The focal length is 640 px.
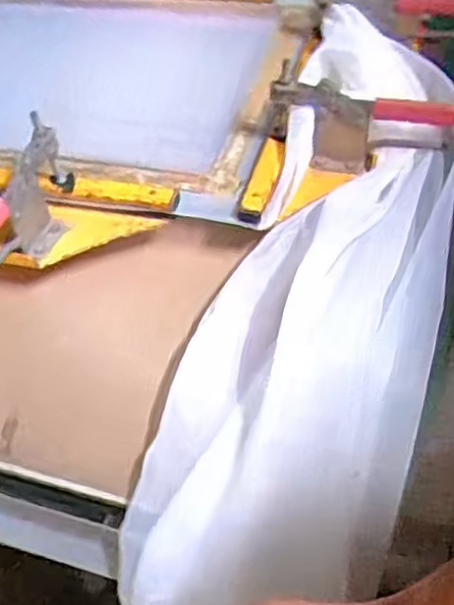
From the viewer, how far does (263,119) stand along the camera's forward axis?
89.8 centimetres

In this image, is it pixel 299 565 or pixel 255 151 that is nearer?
pixel 299 565

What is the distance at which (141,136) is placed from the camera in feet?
3.56

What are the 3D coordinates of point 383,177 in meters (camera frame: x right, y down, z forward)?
(0.193, -0.154, 0.813)

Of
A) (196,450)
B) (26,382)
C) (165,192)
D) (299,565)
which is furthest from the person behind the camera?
(165,192)

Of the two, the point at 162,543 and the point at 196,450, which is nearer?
the point at 162,543

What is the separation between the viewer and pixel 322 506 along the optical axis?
586 mm

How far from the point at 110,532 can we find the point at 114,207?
40.5 centimetres

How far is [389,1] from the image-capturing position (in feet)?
3.27

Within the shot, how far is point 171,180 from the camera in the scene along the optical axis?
85.9 centimetres

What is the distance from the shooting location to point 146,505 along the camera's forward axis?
2.059 ft

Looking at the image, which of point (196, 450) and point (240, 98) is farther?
point (240, 98)

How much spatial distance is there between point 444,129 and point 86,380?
0.52 metres

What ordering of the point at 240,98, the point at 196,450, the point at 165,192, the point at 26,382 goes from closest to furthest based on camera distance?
the point at 196,450 < the point at 26,382 < the point at 165,192 < the point at 240,98

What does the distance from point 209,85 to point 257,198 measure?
53.7 centimetres

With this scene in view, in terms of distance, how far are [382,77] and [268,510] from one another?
638 millimetres

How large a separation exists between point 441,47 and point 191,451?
2.419 feet

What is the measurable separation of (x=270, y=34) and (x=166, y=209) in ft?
1.57

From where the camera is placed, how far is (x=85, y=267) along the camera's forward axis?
31.66 inches

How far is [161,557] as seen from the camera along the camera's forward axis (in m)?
0.57

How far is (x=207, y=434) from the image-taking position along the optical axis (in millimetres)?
676

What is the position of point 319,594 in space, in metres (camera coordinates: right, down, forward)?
(0.084, 0.263, 0.570)

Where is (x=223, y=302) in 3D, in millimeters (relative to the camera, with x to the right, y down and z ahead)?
(-4, 0, 735)
